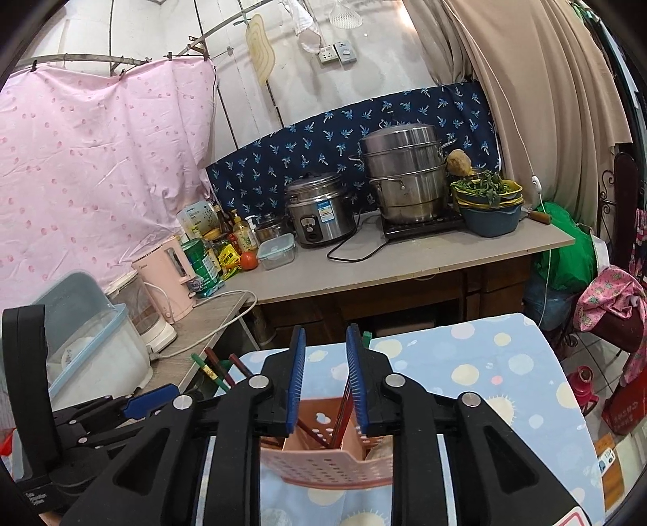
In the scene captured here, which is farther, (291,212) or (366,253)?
(291,212)

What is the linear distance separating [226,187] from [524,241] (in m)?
1.337

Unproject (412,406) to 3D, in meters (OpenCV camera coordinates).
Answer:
(0.026, 0.040, 0.063)

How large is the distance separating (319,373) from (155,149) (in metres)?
1.108

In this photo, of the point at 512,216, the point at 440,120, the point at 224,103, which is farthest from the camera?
the point at 224,103

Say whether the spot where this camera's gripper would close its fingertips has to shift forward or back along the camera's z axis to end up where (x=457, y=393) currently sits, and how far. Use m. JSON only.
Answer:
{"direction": "forward", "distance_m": 0.185}

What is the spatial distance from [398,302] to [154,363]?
752 mm

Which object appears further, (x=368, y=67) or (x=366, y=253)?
(x=368, y=67)

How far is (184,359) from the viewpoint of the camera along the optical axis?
0.505 metres

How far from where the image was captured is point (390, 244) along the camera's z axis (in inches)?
31.97

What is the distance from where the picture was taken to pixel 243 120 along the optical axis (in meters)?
1.110

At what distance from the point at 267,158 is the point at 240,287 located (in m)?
0.650

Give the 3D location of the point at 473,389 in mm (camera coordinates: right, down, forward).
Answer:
(229, 182, 306)

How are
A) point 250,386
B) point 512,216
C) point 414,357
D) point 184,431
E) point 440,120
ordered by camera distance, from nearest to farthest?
point 184,431, point 250,386, point 414,357, point 512,216, point 440,120

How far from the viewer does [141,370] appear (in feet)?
1.399

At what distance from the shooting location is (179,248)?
2.263 ft

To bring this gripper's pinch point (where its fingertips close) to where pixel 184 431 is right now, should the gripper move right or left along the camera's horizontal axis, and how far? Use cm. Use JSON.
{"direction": "left", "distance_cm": 4.1}

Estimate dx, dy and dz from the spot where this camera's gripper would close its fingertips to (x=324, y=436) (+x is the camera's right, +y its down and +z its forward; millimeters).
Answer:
(-3, 165, 130)

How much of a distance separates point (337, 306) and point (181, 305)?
1.741ft

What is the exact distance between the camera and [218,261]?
3.441 feet

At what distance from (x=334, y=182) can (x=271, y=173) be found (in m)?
0.410

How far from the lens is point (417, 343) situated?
0.441 metres

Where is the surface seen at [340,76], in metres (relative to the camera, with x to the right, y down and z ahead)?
(0.075, -0.952, 0.948)

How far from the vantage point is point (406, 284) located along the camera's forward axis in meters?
0.742

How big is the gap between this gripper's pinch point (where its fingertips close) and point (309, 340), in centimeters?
84.7

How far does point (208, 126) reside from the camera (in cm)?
107.4

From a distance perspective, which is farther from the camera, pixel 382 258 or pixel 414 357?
pixel 382 258
